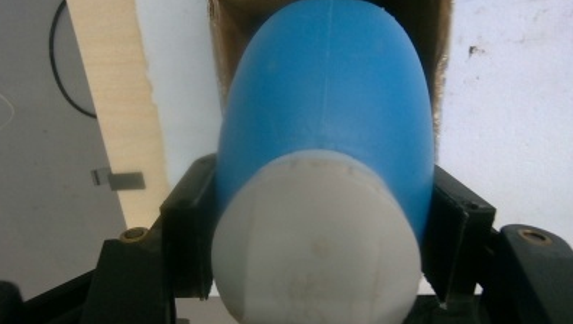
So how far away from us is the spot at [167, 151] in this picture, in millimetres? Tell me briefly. 349 mm.
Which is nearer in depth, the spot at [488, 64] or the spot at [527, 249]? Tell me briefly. The closer one is the spot at [527, 249].
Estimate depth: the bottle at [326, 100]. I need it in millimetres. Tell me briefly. Roughly 72 mm from the viewpoint.
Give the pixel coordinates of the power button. No power button in view, so I can't say.
